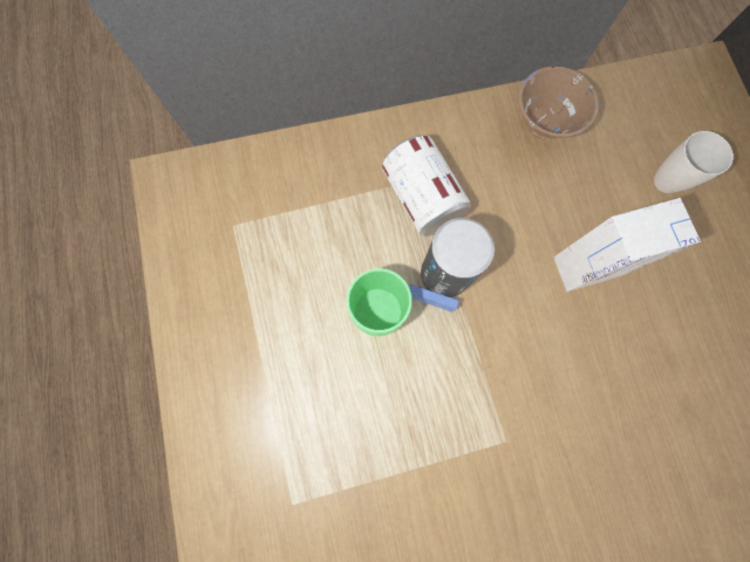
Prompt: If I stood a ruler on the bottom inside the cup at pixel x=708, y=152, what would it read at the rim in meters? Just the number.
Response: 0.08

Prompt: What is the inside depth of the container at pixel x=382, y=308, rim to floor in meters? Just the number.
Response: 0.08

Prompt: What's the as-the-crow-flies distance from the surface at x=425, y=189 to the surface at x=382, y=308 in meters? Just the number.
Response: 0.16

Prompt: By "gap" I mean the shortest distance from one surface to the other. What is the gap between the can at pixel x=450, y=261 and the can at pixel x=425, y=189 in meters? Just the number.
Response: 0.02

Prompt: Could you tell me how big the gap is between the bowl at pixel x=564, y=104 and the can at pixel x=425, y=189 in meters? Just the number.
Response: 0.12

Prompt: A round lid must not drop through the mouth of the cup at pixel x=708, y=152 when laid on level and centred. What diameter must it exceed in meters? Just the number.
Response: 0.06

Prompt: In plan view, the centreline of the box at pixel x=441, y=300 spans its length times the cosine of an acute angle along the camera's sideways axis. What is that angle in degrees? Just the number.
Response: 19

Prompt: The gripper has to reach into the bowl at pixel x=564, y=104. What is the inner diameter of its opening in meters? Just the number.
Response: 0.10

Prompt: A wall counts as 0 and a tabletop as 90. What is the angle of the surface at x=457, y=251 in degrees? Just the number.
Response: 90

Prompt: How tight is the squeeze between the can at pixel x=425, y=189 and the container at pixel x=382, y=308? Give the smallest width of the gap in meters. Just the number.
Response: 0.07

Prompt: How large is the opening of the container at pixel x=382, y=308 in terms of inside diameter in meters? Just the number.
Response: 0.07

